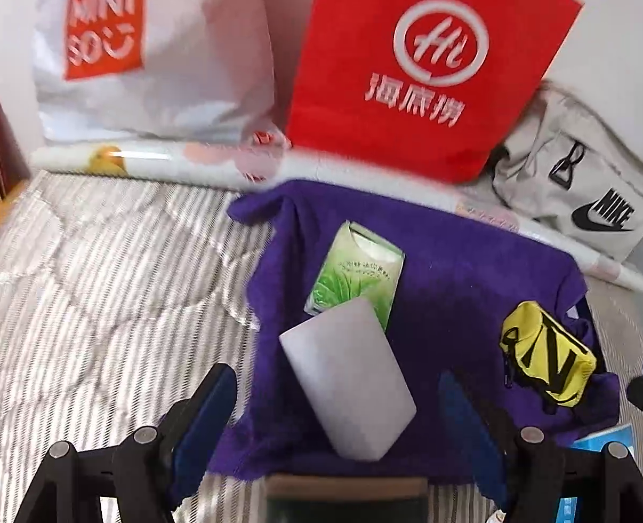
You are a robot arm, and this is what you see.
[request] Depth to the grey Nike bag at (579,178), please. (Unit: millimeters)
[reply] 296
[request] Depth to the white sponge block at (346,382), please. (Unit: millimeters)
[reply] 160
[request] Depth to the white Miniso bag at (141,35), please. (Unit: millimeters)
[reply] 166
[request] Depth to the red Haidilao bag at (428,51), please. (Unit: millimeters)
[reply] 233
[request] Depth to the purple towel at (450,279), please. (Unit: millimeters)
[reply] 275
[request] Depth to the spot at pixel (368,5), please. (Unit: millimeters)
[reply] 206
